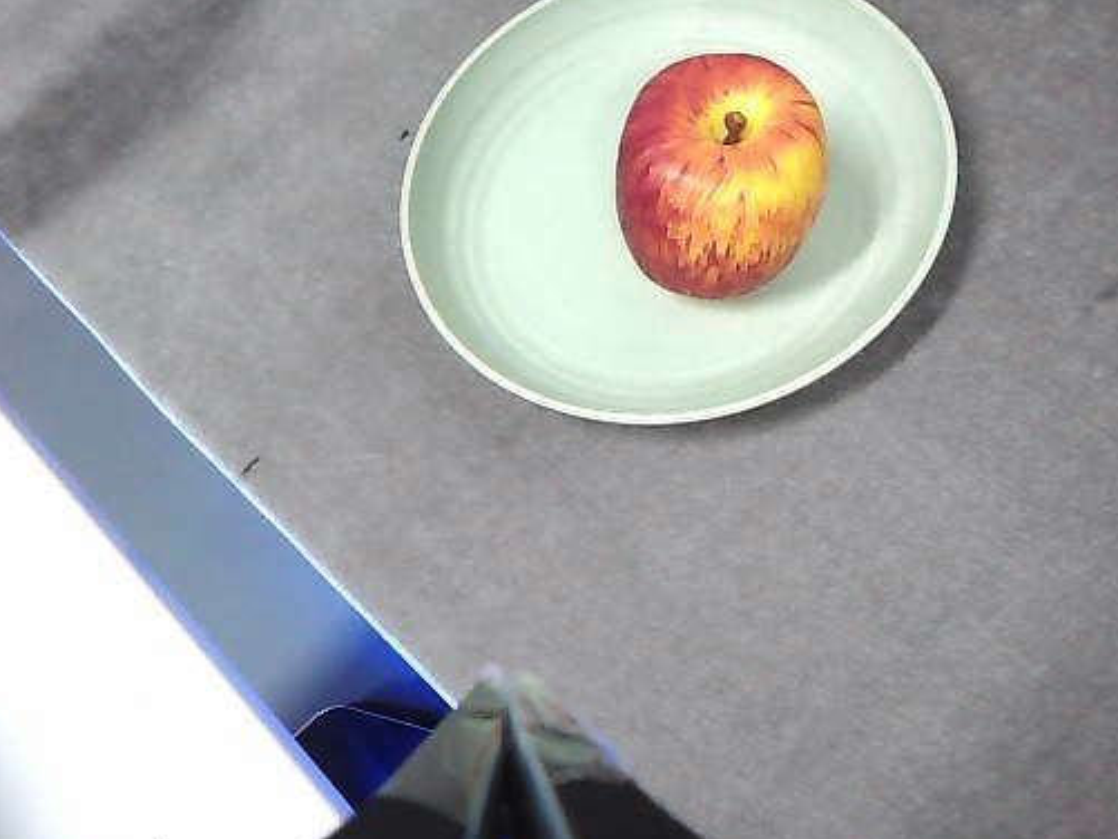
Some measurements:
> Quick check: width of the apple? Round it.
7 cm
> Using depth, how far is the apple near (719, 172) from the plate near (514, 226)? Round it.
11 cm
